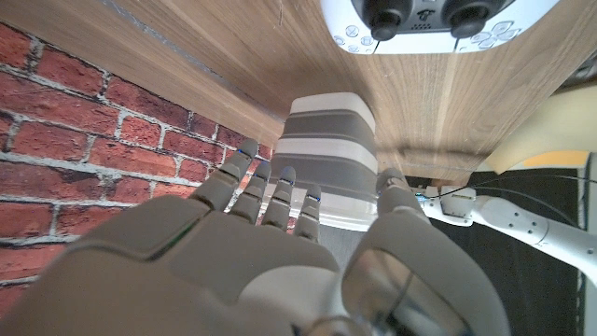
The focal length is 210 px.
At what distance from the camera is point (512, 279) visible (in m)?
1.387

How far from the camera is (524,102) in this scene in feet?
0.928

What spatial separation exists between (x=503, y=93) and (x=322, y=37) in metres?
0.250

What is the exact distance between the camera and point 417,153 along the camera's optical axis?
0.596 metres

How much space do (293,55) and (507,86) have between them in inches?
10.81

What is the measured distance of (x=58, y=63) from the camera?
39.4cm

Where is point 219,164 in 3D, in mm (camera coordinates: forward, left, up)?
(709, 282, 33)

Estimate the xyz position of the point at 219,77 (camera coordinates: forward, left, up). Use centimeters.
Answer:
(38.0, 15.1, 16.6)

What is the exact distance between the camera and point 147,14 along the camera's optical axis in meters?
0.259

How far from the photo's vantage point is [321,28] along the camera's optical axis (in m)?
0.230

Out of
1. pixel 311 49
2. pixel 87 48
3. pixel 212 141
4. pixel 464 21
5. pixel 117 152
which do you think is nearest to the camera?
pixel 464 21

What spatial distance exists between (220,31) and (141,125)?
0.394m

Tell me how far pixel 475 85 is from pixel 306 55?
0.223 m

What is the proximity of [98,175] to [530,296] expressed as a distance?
7.314 ft

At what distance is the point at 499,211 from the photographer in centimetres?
45.1

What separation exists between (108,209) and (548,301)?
2.238m

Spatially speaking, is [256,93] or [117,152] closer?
[256,93]

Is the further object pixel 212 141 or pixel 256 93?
pixel 212 141

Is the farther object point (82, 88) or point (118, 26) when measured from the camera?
point (82, 88)

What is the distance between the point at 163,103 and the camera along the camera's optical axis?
552 mm

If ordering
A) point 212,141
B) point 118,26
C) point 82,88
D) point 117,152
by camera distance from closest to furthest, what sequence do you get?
point 118,26, point 82,88, point 117,152, point 212,141

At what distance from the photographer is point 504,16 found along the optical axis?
0.132 metres

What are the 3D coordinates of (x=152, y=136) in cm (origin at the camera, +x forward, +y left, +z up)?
(54.2, 39.1, 9.3)
